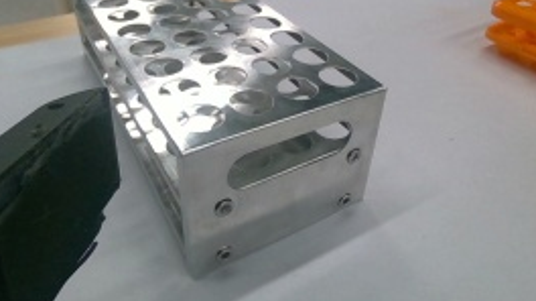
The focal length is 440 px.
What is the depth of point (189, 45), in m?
0.23
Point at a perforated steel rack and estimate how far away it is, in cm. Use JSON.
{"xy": [248, 110], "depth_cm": 18.7}
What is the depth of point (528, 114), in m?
0.32
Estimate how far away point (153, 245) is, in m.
0.21
